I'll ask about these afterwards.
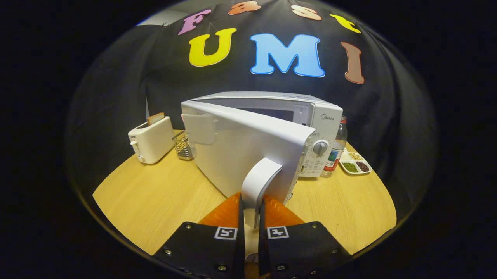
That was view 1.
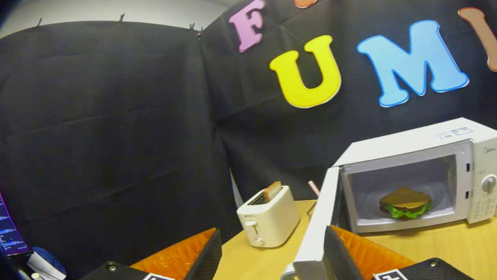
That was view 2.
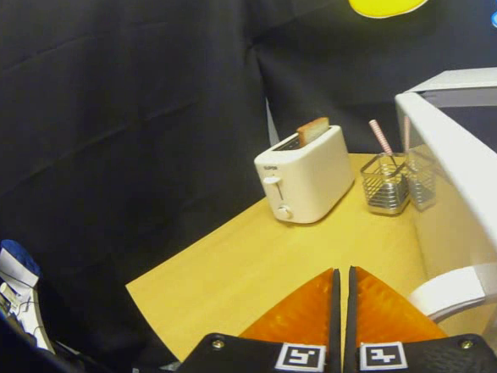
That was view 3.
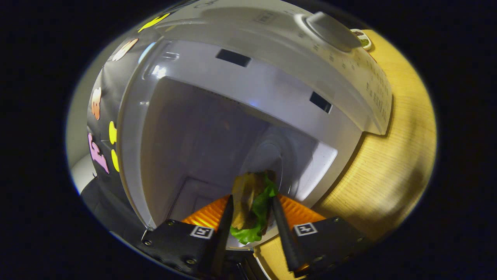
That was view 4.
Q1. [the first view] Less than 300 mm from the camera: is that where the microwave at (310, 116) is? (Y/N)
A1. Y

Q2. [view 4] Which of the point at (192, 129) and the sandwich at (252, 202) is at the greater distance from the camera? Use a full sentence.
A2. Between the point at (192, 129) and the sandwich at (252, 202), the one lying at greater depth is the point at (192, 129).

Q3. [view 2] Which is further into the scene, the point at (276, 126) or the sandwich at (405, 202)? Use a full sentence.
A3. Between the point at (276, 126) and the sandwich at (405, 202), the greater distance from the camera belongs to the point at (276, 126).

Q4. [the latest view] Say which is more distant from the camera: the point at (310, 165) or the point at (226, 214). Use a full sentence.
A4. Of the pair the point at (310, 165) and the point at (226, 214), the one farther out is the point at (310, 165).

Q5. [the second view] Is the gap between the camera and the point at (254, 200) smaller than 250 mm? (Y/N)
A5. N

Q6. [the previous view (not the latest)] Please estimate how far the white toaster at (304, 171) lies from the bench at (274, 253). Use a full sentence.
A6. Between the white toaster at (304, 171) and the bench at (274, 253), the distance is 180 mm.

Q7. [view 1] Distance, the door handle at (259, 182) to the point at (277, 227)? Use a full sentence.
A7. The real-world distance between the door handle at (259, 182) and the point at (277, 227) is approximately 49 mm.

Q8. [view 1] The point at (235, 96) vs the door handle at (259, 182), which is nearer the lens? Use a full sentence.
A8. In the depth comparison of the point at (235, 96) and the door handle at (259, 182), the closer one is the door handle at (259, 182).

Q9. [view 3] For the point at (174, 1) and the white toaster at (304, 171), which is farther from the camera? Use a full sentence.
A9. Comparing the point at (174, 1) with the white toaster at (304, 171), the object at greater depth is the point at (174, 1).

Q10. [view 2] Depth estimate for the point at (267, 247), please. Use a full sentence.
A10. Seen from the camera, the point at (267, 247) lies at a depth of 569 mm.

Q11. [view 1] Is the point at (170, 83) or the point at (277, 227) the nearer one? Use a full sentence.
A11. Looking at the point at (170, 83) and the point at (277, 227), the camera sits closer to the point at (277, 227).

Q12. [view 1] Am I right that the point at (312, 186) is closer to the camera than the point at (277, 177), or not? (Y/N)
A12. N

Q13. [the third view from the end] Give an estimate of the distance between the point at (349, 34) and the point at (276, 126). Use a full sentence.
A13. The straight-line distance between the point at (349, 34) and the point at (276, 126) is 577 mm.

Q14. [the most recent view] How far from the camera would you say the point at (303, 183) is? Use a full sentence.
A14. The distance from the camera to the point at (303, 183) comes out to 127 mm.

